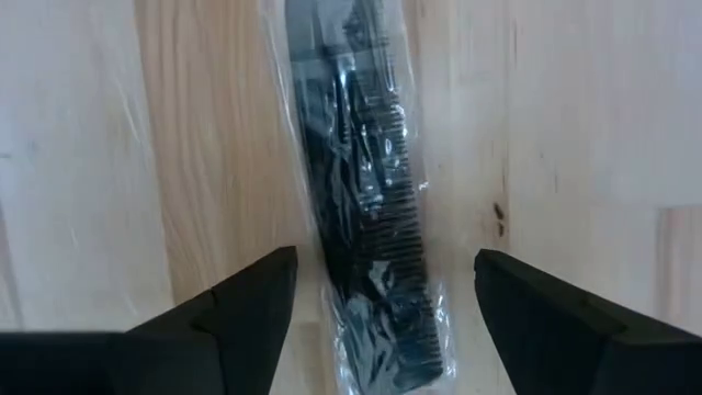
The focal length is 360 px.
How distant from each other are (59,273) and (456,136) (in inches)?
4.43

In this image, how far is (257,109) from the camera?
91 mm

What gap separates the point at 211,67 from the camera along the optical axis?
0.292ft

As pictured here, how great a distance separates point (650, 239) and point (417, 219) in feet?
0.235

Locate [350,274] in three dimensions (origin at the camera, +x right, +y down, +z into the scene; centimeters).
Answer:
(0.0, 2.1, 10.0)

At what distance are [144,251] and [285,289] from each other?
40 millimetres

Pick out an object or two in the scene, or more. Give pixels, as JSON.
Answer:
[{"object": "clear wrapper", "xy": [362, 165]}]

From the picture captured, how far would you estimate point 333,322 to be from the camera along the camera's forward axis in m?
0.102

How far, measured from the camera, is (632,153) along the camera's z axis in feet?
0.329

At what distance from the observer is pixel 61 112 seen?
88mm

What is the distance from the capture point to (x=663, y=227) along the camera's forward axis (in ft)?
0.343

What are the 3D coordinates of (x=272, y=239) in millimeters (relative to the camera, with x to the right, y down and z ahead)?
(-21, 11, 97)

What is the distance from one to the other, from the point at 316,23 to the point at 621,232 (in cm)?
10.4

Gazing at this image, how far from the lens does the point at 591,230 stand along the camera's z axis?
10.3 centimetres

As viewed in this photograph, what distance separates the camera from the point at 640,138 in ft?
0.328
